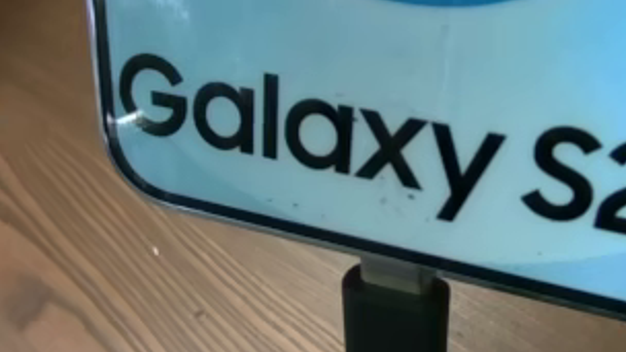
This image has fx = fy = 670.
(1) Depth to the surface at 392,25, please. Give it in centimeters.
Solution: 6.2 centimeters
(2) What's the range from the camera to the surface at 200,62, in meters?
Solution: 0.072 meters
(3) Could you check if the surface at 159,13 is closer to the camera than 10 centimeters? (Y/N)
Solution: Y
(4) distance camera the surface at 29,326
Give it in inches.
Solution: 21.7 inches
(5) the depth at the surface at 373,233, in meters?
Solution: 0.070 meters
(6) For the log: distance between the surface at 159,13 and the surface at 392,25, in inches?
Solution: 1.0 inches
